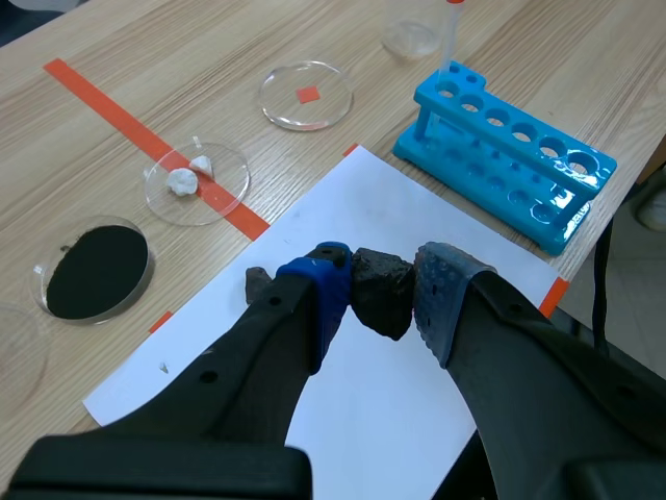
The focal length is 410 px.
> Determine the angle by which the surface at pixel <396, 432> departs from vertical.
89 degrees
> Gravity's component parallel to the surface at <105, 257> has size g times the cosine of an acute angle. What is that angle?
87 degrees
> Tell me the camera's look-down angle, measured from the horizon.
62 degrees
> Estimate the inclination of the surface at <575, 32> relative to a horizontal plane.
0 degrees
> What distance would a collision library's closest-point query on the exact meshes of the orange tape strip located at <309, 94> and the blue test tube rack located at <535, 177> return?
98 mm
